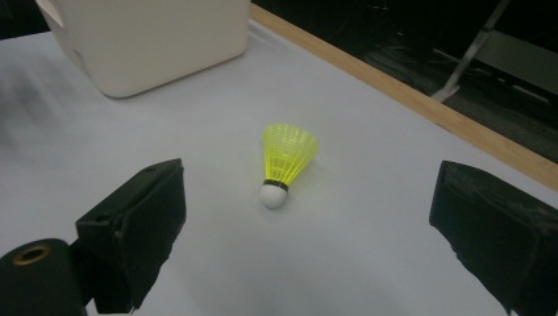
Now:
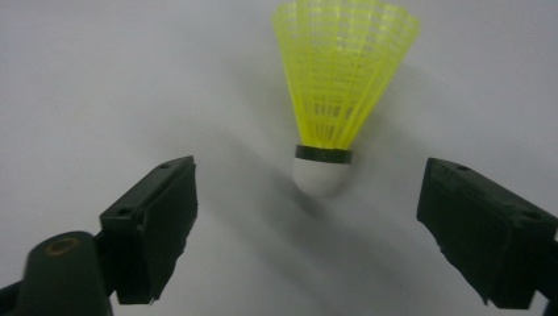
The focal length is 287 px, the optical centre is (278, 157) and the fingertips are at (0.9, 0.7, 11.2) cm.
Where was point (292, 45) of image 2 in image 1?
[267, 137]
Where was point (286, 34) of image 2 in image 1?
[267, 135]
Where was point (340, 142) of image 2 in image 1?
[284, 180]
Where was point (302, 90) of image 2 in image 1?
[270, 156]
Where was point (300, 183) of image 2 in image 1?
[263, 197]
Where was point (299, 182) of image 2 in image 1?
[262, 196]
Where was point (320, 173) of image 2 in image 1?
[273, 191]
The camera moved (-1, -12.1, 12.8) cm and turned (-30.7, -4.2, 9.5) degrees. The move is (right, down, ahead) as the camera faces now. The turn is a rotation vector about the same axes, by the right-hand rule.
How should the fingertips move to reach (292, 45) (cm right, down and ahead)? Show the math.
Match in image 1: (267, 137)
Lens distortion: small
Without the rotation = (267, 137) rotated by (30.7, 4.2, -9.5) degrees = (270, -40)
Shift in y = -40 - 45 = -85 px
Pixels from centre = -40 - 157 = -197 px
Depth = (focal length * move down - pixels from centre * move ahead) / shift = (287 * (-12.1) - (-197) * 12.8) / (-85) = (-3472.7 - (-2521.6)) / (-85) = -951.1 / (-85) = 11.2 cm
Right of the camera = (x - centre x) * depth / focal length = (292 - 278) * 11.2 / 287 = 0.5 cm
Down from the camera = (y - centre y) * depth / focal length = (45 - 157) * 11.2 / 287 = -4.4 cm
From the fingertips = (right, down, depth) - fingertips = (0.5, -4.4, 11.2) - (0.9, 0.7, 11.2) = (-0.4, -5.1, 0.0) cm
If I closed now, would that point be between the fingertips? no
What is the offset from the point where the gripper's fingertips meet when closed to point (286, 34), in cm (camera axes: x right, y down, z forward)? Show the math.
Match in image 1: (267, 135)
Lens distortion: small
Without the rotation = (267, 135) rotated by (30.7, 4.2, -9.5) degrees = (269, -43)
Shift in y = -43 - 34 = -77 px
Pixels from centre = -43 - 157 = -200 px
Depth = (focal length * move down - pixels from centre * move ahead) / shift = (287 * (-12.1) - (-200) * 12.8) / (-77) = (-3472.7 - (-2560)) / (-77) = -912.7 / (-77) = 11.9 cm
Right of the camera = (x - centre x) * depth / focal length = (286 - 278) * 11.9 / 287 = 0.3 cm
Down from the camera = (y - centre y) * depth / focal length = (34 - 157) * 11.9 / 287 = -5.1 cm
From the fingertips = (right, down, depth) - fingertips = (0.3, -5.1, 11.9) - (0.9, 0.7, 11.2) = (-0.6, -5.8, 0.7) cm
If I closed now, would that point be between the fingertips? no
